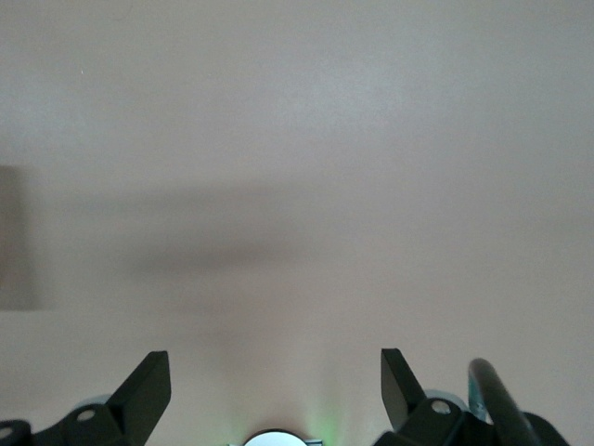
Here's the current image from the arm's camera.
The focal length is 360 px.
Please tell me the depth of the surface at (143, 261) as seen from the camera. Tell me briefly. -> Roughly 0.609 m.
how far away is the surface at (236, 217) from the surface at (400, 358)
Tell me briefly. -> 0.481 m
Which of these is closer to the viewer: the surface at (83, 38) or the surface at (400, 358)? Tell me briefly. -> That's the surface at (400, 358).
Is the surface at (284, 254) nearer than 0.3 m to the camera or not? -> Nope
